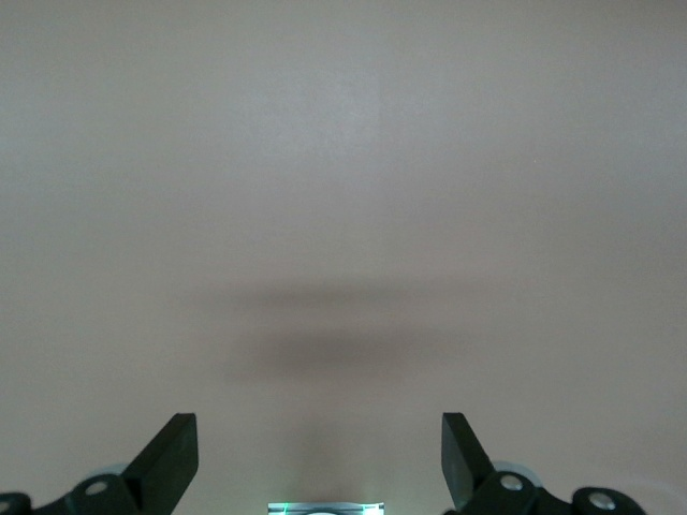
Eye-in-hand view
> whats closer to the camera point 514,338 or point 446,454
Point 446,454
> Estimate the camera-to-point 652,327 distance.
625 mm
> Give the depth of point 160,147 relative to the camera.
572 mm
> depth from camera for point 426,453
667 mm
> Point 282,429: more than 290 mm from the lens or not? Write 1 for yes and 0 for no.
1
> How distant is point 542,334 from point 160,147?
618 mm
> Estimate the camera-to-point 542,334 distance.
627 mm
